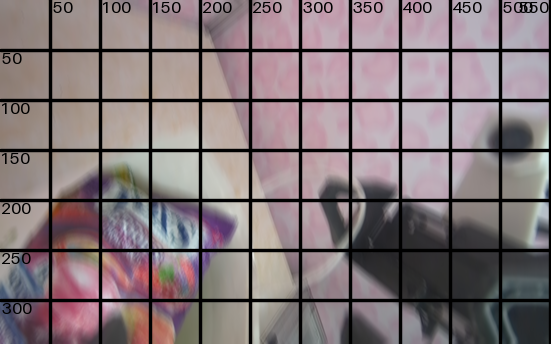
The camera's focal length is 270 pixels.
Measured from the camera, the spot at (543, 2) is 21 inches away.
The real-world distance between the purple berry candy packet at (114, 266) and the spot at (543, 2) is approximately 29 inches.
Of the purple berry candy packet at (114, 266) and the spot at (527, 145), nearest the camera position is the purple berry candy packet at (114, 266).
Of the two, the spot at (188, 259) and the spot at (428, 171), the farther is the spot at (428, 171).
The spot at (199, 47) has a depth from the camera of 27 inches.
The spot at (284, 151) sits 31 inches from the camera.
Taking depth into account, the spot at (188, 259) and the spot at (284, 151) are 23 inches apart.
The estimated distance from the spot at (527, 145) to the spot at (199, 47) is 26 inches.
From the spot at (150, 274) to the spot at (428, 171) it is 25 inches.
